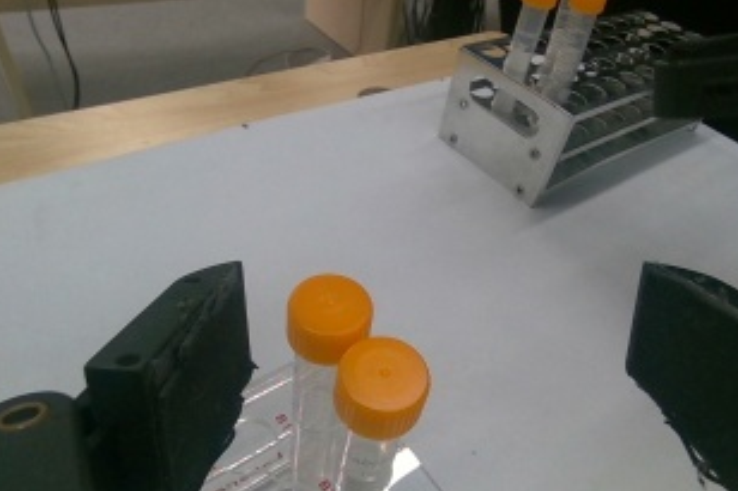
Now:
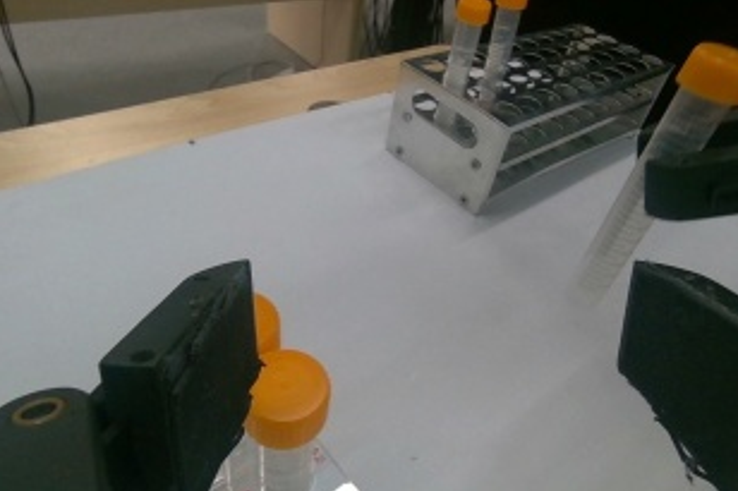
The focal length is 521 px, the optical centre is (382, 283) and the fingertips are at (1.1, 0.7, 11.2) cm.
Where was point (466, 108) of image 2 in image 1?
[527, 96]
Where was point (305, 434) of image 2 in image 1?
[402, 425]
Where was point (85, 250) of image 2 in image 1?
[143, 231]
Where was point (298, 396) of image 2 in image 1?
[397, 384]
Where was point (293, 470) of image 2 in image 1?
[379, 461]
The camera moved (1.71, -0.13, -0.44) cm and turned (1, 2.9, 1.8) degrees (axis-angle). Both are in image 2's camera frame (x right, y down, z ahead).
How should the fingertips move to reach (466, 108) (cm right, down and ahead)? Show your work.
Same point in image 1: (527, 96)
Lens distortion: small
With the camera's turn undone = (527, 96) rotated by (-1, -2.9, -1.8) degrees = (493, 104)
Disparity in x = 493 - 466 = 27 px
Pixels from centre = 493 - 382 = 111 px
Depth = (focal length * move right - pixels from centre * move ahead) / disparity = (521 * 1.71 - 111 * (-0.44)) / 27 = (890.91 - (-48.84)) / 27 = 939.75 / 27 = 34.8 cm
Right of the camera = (x - centre x) * depth / focal length = (466 - 382) * 34.8 / 521 = 5.6 cm
Down from the camera = (y - centre y) * depth / focal length = (108 - 283) * 34.8 / 521 = -11.7 cm
From the fingertips = (right, down, depth) - fingertips = (5.6, -11.7, 34.8) - (1.1, 0.7, 11.2) = (4.5, -12.4, 23.6) cm
Would the fingertips close on that exact spot? no
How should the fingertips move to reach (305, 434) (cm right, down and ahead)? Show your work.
Same point in image 1: (402, 425)
Lens distortion: small
With the camera's turn undone = (402, 425) rotated by (-1, -2.9, -1.8) degrees = (380, 434)
Disparity in x = 380 - 305 = 75 px
Pixels from centre = 380 - 382 = -2 px
Depth = (focal length * move right - pixels from centre * move ahead) / disparity = (521 * 1.71 - (-2) * (-0.44)) / 75 = (890.91 - 0.88) / 75 = 890.03 / 75 = 11.9 cm
Right of the camera = (x - centre x) * depth / focal length = (305 - 382) * 11.9 / 521 = -1.8 cm
Down from the camera = (y - centre y) * depth / focal length = (434 - 283) * 11.9 / 521 = 3.4 cm
From the fingertips = (right, down, depth) - fingertips = (-1.8, 3.4, 11.9) - (1.1, 0.7, 11.2) = (-2.9, 2.7, 0.7) cm
Would the fingertips close on that exact spot? no
